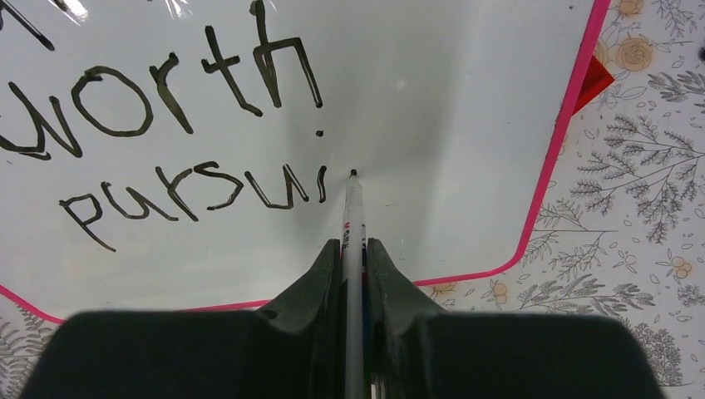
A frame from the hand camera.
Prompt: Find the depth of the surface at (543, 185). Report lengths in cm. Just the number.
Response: 20.0

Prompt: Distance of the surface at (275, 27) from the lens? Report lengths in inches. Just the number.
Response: 5.3

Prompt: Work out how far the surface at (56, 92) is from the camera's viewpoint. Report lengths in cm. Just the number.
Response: 14.5

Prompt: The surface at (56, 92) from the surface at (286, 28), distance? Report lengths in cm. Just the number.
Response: 9.9

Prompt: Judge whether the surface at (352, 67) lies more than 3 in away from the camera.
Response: Yep

